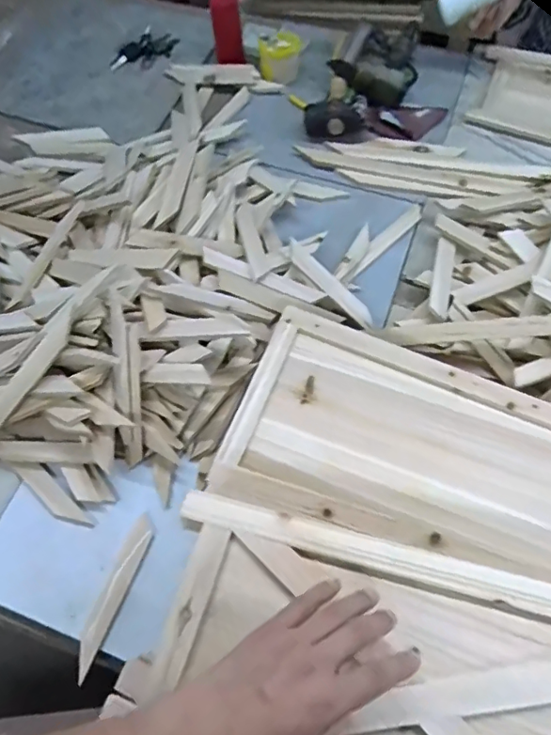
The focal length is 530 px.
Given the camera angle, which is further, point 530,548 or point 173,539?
point 173,539

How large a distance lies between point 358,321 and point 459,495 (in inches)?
11.68

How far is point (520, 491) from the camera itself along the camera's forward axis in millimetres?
652

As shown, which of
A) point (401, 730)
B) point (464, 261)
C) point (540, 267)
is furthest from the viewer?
point (464, 261)

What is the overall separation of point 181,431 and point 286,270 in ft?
0.95

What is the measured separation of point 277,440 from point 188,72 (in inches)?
29.40

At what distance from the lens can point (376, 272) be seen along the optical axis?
83.7cm

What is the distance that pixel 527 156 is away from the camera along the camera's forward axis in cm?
93.3

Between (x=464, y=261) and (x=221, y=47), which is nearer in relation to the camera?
(x=464, y=261)

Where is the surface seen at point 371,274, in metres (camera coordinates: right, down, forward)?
(0.152, -0.146, 0.833)

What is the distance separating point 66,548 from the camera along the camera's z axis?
27.54 inches

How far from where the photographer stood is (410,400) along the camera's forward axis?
2.141 feet

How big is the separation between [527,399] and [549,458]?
7.4cm

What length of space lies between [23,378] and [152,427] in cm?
17.8

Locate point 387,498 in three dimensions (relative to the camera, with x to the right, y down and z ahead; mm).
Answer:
(127, 148, 595)

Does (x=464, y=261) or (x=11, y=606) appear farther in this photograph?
(x=464, y=261)

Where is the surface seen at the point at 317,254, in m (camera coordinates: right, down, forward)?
(0.066, -0.178, 0.829)

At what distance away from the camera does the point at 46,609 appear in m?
0.67

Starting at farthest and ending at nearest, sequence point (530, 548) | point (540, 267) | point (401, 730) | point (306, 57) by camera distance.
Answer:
1. point (306, 57)
2. point (540, 267)
3. point (530, 548)
4. point (401, 730)

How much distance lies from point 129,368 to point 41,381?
4.54 inches

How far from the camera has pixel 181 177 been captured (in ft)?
2.70

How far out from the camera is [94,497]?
2.347ft

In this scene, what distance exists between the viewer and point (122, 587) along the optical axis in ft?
2.18
